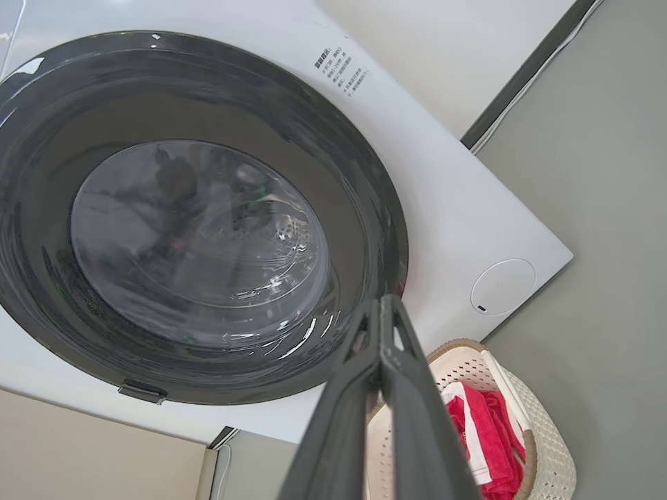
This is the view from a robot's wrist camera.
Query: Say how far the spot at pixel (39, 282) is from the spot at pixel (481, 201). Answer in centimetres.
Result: 54.5 cm
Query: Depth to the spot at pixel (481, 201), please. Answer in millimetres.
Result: The spot at pixel (481, 201) sits about 418 mm away.
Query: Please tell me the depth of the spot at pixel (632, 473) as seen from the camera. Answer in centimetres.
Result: About 33.4 cm.
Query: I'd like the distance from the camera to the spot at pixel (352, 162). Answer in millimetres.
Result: Approximately 359 mm.
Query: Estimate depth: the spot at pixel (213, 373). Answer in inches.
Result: Depth: 20.9 in.
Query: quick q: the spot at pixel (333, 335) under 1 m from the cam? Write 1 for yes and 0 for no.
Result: 1
